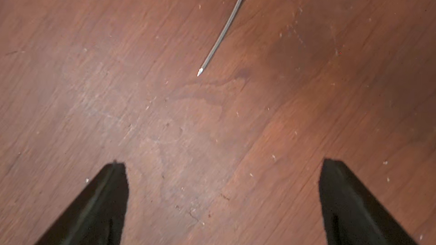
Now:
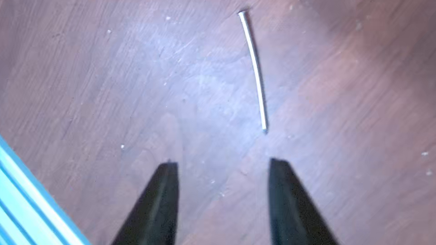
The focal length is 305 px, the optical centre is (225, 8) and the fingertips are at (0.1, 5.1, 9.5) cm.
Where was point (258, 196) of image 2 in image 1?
[240, 220]
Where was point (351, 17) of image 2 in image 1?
[330, 45]
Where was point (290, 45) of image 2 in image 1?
[278, 69]
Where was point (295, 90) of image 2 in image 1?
[281, 111]
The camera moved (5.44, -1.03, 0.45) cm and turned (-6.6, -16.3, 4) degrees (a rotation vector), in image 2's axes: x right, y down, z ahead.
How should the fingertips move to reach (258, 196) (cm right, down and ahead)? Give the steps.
In image 1: (240, 220)
Lens distortion: small
Corrected for the turn = (240, 220) rotated by (6.6, 16.3, -4) degrees = (340, 178)
Disparity in x = 340 - 258 = 82 px
Pixels from centre = 340 - 225 = 115 px
Depth = (focal length * move right - pixels from centre * move ahead) / disparity = (305 * 5.44 - 115 * 0.45) / 82 = (1659.2 - 51.75) / 82 = 1607.45 / 82 = 19.6 cm
Right of the camera: about 2.2 cm
Down from the camera: about 11.3 cm
Offset = (right, down, depth) - fingertips = (2.2, 11.3, 19.6) - (0.1, 5.1, 9.5) = (2.1, 6.2, 10.1) cm
If I closed now, would that point be between the fingertips? no
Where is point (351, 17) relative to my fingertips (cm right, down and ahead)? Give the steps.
In image 1: (330, 45)
Lens distortion: small
Corrected for the turn = (330, 45) rotated by (6.6, 16.3, -4) degrees = (441, 1)
Disparity in x = 441 - 351 = 90 px
Pixels from centre = 441 - 225 = 216 px
Depth = (focal length * move right - pixels from centre * move ahead) / disparity = (305 * 5.44 - 216 * 0.45) / 90 = (1659.2 - 97.2) / 90 = 1562 / 90 = 17.4 cm
Right of the camera = (x - centre x) * depth / focal length = (351 - 225) * 17.4 / 305 = 7.2 cm
Down from the camera = (y - centre y) * depth / focal length = (17 - 8) * 17.4 / 305 = 0.5 cm
Offset = (right, down, depth) - fingertips = (7.2, 0.5, 17.4) - (0.1, 5.1, 9.5) = (7.1, -4.6, 7.9) cm
If I closed now, would that point be between the fingertips? no
